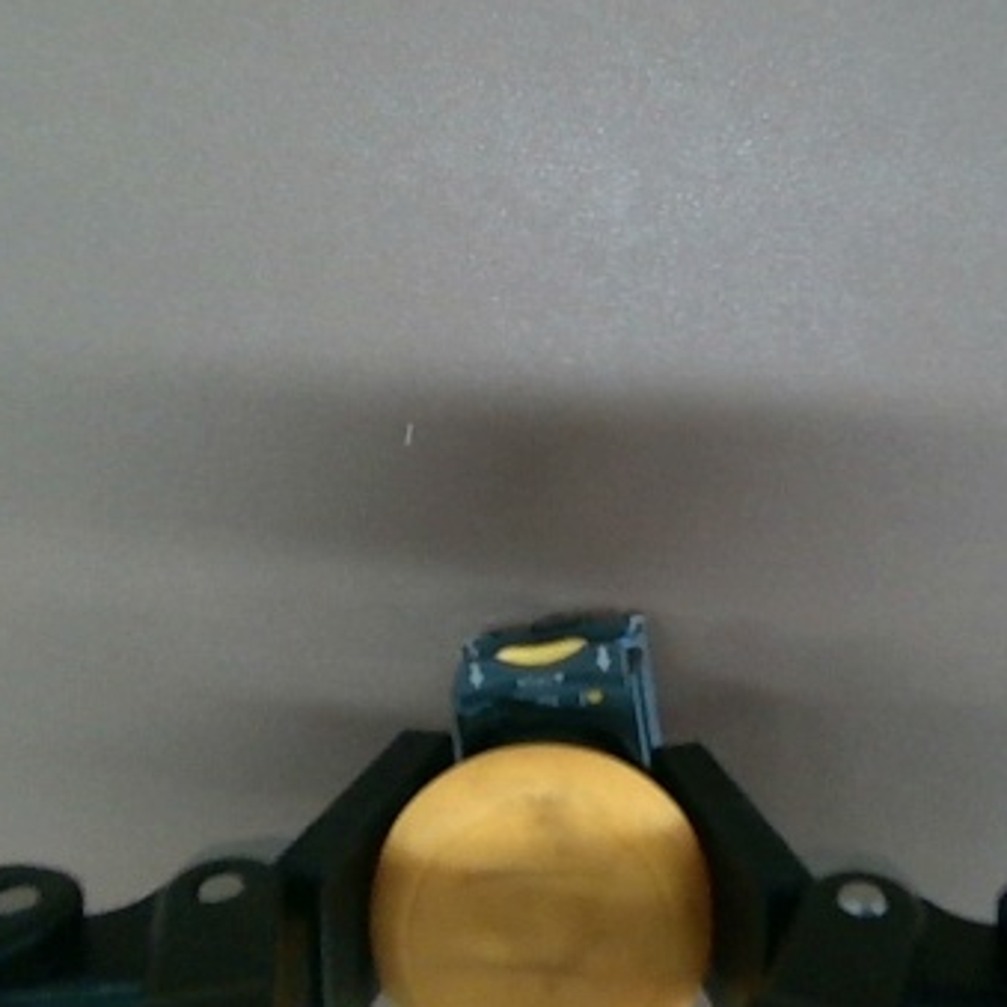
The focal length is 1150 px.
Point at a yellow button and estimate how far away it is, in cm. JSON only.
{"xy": [542, 892], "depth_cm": 12.7}
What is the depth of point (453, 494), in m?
0.202
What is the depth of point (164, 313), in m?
0.200
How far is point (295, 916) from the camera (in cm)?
12.2
